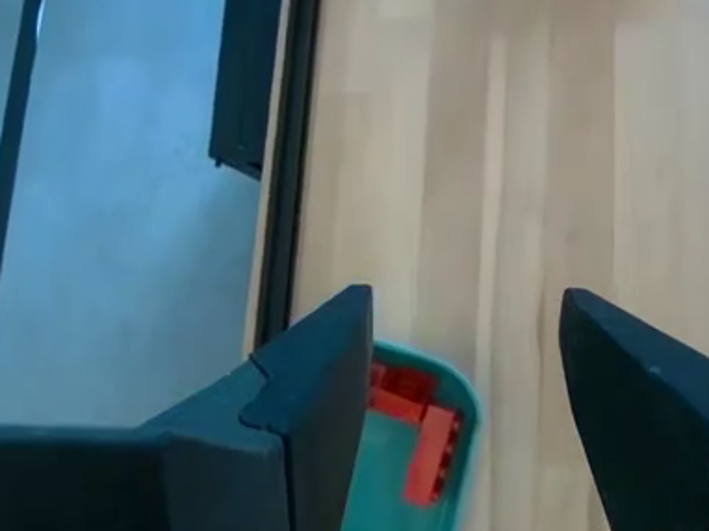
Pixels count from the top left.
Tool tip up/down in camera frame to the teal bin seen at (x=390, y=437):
down
